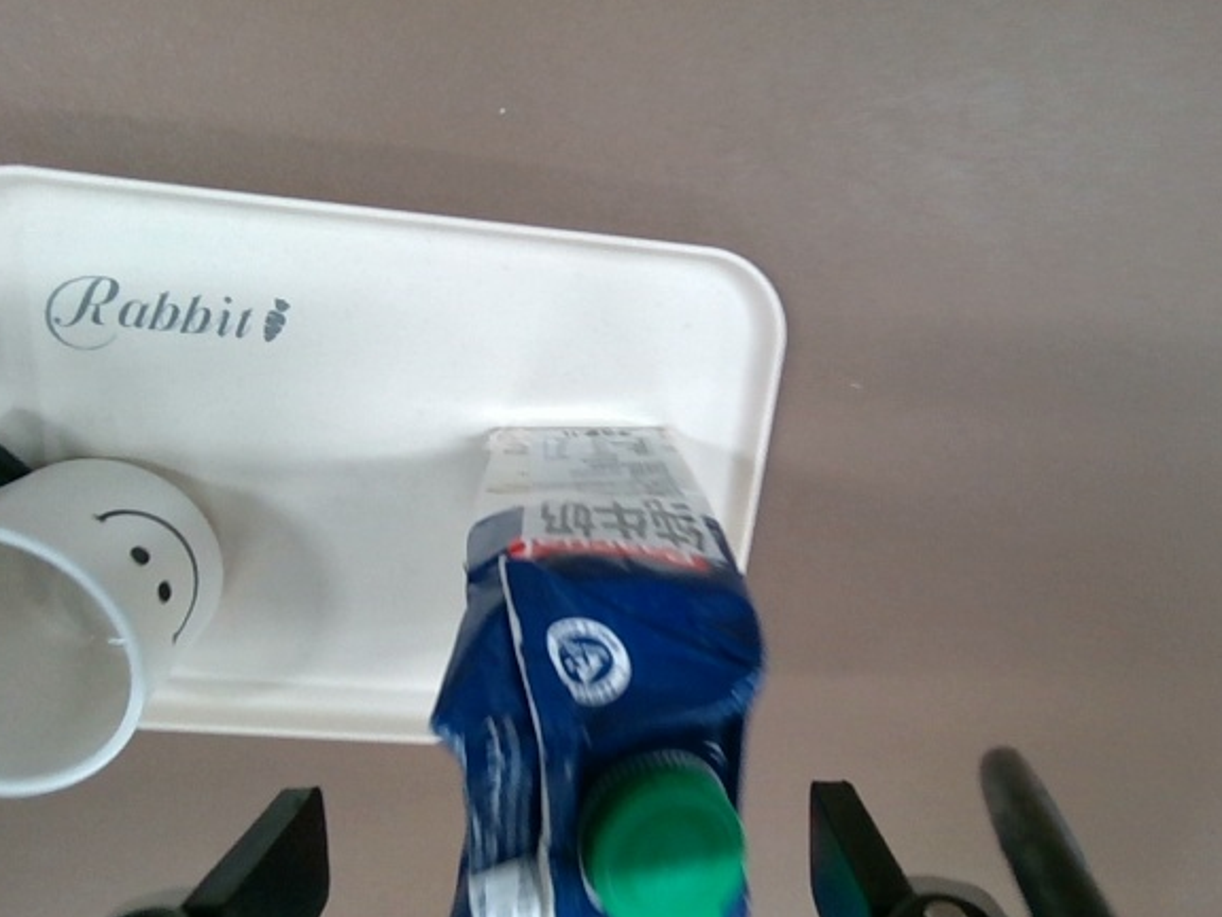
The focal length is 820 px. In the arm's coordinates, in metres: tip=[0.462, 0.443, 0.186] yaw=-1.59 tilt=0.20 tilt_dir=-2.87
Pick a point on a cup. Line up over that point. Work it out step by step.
Cup: pixel (77, 569)
Spot straight below the gripper: (568, 796)
Error right in the image ≈ -0.147 m
Error up in the image ≈ 0.013 m
Image right, in the arm's axes = (cos(yaw), sin(yaw)) = (cos(-1.59), sin(-1.59)) = (-0.019, -1.000)
Image up, in the arm's axes = (-sin(yaw), cos(yaw)) = (1.000, -0.019)
Move = error right · image right + error up · image up = -0.147 · (-0.019, -1.000) + 0.013 · (1.000, -0.019) = (0.016, 0.147) m
Goal = tip + move = (0.462, 0.443) + (0.016, 0.147) = (0.478, 0.590) m
Distance to move = √(0.016² + 0.147²) = 0.148 m
Lined up before moving (within 0.02 m)? 0.148 ≥ 0.02, so no
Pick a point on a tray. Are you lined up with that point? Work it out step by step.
Tray: pixel (308, 361)
Spot straight below the gripper: (568, 796)
Error right in the image ≈ -0.096 m
Error up in the image ≈ 0.061 m
Image right, in the arm's axes = (cos(yaw), sin(yaw)) = (cos(-1.59), sin(-1.59)) = (-0.019, -1.000)
Image up, in the arm's axes = (-sin(yaw), cos(yaw)) = (1.000, -0.019)
Move = error right · image right + error up · image up = -0.096 · (-0.019, -1.000) + 0.061 · (1.000, -0.019) = (0.063, 0.095) m
Goal = tip + move = (0.462, 0.443) + (0.063, 0.095) = (0.525, 0.538) m
Distance to move = √(0.063² + 0.095²) = 0.114 m
Lined up (within 0.02 m)? 0.114 ≥ 0.02, so no
